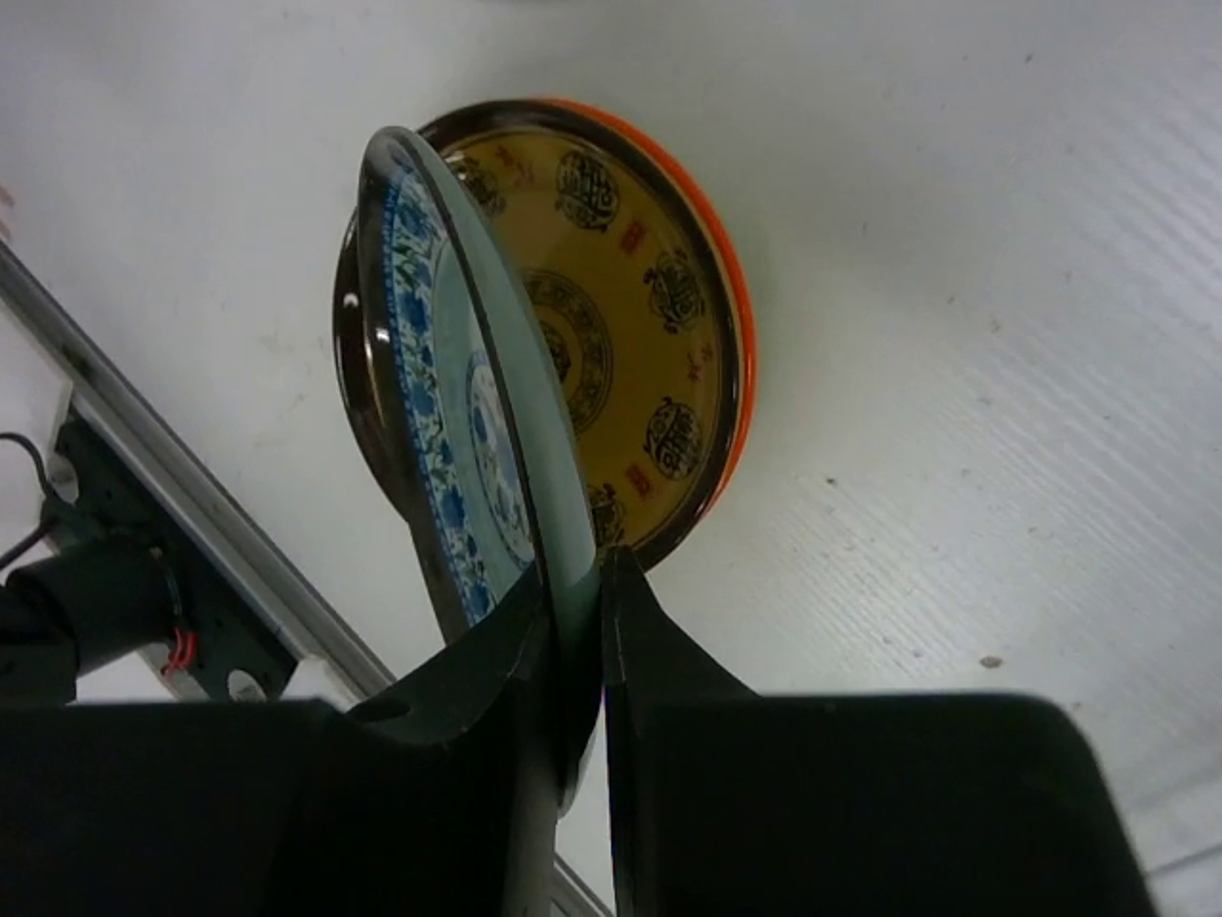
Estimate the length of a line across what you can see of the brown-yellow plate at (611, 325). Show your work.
True span ≈ 12.1 cm
Opposite edges: (537, 100), (713, 503)
Span in pixels = √((713 - 537)² + (503 - 100)²) = 440 px
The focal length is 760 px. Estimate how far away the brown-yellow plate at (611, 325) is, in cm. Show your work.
Distance = focal length × true span / span in pixels = 760 × 12.1 / 440 = 20.9 cm
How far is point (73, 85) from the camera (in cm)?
34.4
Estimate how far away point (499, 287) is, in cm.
12.4
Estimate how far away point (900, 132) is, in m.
0.195
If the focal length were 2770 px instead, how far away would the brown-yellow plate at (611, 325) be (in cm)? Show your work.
Distance = focal length × true span / span in pixels = 2770 × 12.1 / 440 = 76.2 cm
